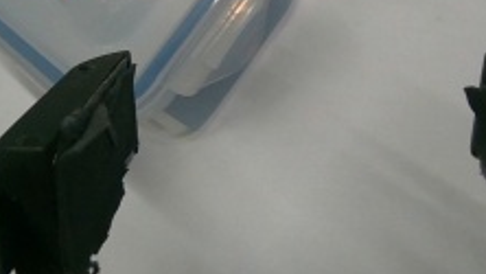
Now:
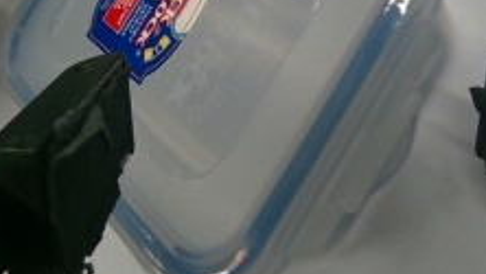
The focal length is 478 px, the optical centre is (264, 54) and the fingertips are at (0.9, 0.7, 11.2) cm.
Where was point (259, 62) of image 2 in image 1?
out of view
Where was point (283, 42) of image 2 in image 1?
out of view
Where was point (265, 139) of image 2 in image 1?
[162, 19]
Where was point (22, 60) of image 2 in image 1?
out of view
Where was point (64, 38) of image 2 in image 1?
out of view
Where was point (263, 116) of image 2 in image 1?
[162, 6]
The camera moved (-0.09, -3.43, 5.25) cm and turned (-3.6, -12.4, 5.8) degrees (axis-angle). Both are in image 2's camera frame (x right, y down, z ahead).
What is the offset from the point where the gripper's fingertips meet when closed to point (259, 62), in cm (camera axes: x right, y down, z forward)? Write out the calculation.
In image 1: out of view, so can't triangulate
Depth ≈ 9.8 cm
Right of the camera = (x − centre x) × depth / focal length = (259 − 264) × 9.8 / 478 = -0.1 cm
Down from the camera = (y − centre y) × depth / focal length = (62 − 54) × 9.8 / 478 = 0.2 cm
From the fingertips = (right, down, depth) − fingertips = (-0.1, 0.2, 9.8) − (0.9, 0.7, 11.2) = (-1.0, -0.5, -1.4) cm
Between the fingers? yes
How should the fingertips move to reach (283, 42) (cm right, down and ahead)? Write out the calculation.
In image 1: out of view, so can't triangulate
Depth ≈ 9.7 cm
Right of the camera = (x − centre x) × depth / focal length = (283 − 264) × 9.7 / 478 = 0.4 cm
Down from the camera = (y − centre y) × depth / focal length = (42 − 54) × 9.7 / 478 = -0.2 cm
From the fingertips = (right, down, depth) − fingertips = (0.4, -0.2, 9.7) − (0.9, 0.7, 11.2) = (-0.5, -0.9, -1.5) cm
Between the fingers? maybe
